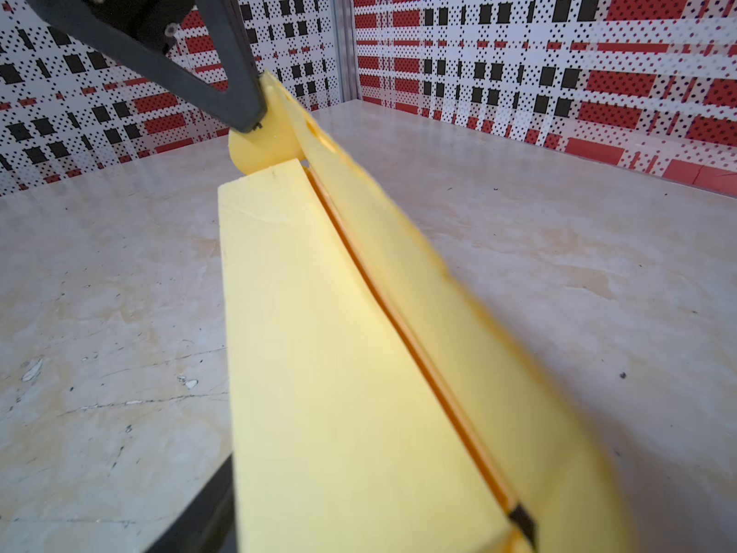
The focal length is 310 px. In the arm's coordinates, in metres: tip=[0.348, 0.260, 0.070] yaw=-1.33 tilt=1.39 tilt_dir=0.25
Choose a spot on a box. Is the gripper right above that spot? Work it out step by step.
Box: pixel (331, 358)
Where the gripper would land: (355, 446)
Offset right in the image ≈ -0.002 m
Offset up in the image ≈ -0.001 m
Image right, in the arm's axes = (cos(yaw), sin(yaw)) = (cos(-1.33), sin(-1.33)) = (0.238, -0.971)
Image up, in the arm's axes = (-sin(yaw), cos(yaw)) = (0.971, 0.238)
Move = offset right × image right + offset up × image up = -0.002 × (0.238, -0.971) + (-0.001) × (0.971, 0.238) = (-0.001, 0.002) m
New position = tip + move = (0.348, 0.260) + (-0.001, 0.002) = (0.347, 0.262) m
Length of the move = √((-0.001)² + 0.002²) = 0.002 m
Lined up (within 0.02 m)? 0.002 < 0.02, so yes
